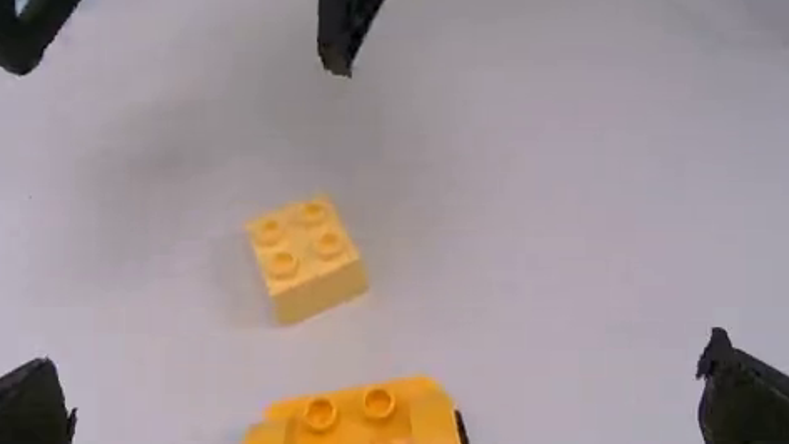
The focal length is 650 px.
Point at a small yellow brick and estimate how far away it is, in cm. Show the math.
Pixel: (306, 262)
Edge pixels: (285, 205), (326, 307)
Span in the image = √((326 - 285)² + (307 - 205)²) = 110 px
True span ≈ 3.9 cm
Distance from the camera = focal length × true span / span in the image = 650 × 3.9 / 110 = 23.0 cm
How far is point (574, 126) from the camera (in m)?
0.279
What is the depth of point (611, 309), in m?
0.214
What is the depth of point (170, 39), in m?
0.371
